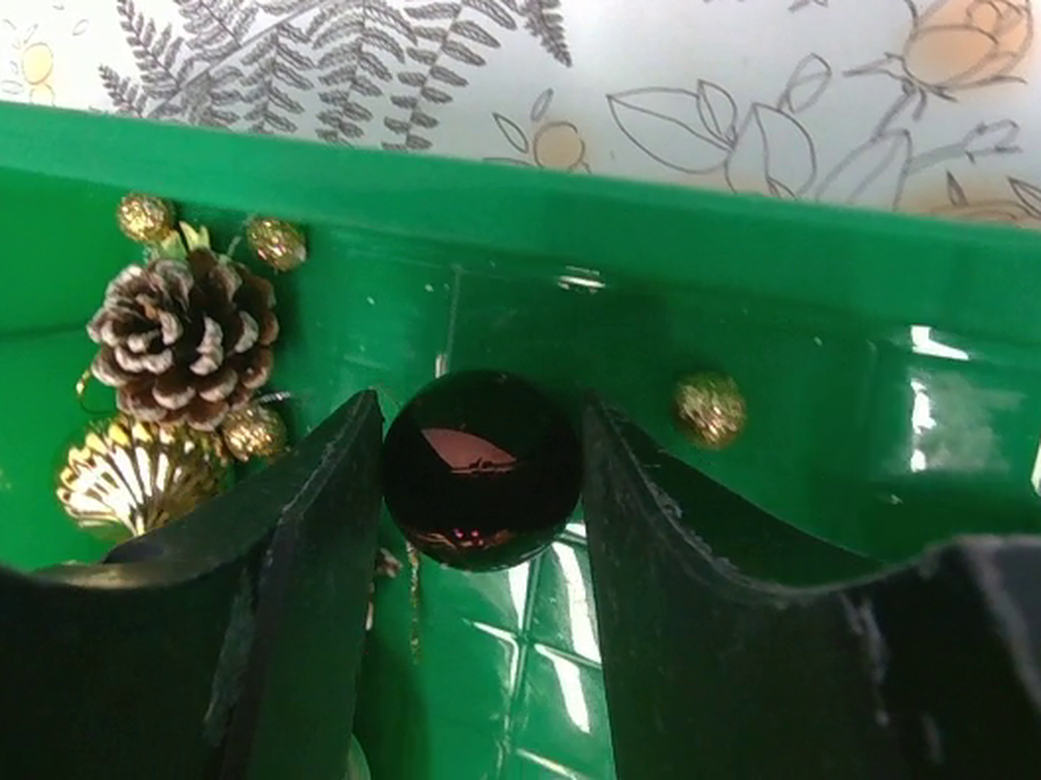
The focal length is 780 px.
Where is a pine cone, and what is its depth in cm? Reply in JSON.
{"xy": [184, 331], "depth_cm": 15.5}
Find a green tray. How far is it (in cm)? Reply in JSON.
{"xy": [919, 365], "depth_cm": 12.9}
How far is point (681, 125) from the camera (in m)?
0.145
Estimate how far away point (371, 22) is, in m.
0.170
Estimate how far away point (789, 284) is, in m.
0.083
